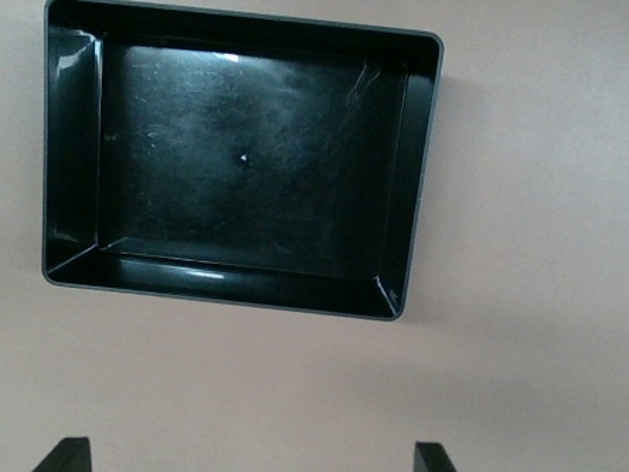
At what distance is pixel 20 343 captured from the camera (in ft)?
1.913

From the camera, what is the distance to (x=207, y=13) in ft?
1.442

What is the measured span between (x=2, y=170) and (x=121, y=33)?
18.8 cm

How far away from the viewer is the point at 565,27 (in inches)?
21.06

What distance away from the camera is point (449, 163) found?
55.5 centimetres

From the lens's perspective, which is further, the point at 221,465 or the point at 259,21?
the point at 221,465

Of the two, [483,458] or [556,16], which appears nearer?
[556,16]

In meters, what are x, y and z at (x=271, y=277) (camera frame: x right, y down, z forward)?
(-0.045, 0.043, 0.563)

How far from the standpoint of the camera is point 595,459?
2.005 feet

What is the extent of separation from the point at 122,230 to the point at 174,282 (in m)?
0.088

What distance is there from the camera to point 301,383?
1.947 ft

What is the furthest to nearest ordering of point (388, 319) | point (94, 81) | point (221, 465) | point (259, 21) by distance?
point (221, 465) > point (94, 81) > point (388, 319) > point (259, 21)

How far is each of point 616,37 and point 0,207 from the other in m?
0.636

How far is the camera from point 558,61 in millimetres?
540

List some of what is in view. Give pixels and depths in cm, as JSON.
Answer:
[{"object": "box", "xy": [242, 169], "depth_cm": 55.4}]

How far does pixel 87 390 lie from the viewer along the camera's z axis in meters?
0.593

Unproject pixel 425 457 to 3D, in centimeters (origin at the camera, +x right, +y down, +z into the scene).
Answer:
(2.8, 5.6, 13.6)

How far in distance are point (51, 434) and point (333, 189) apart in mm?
421
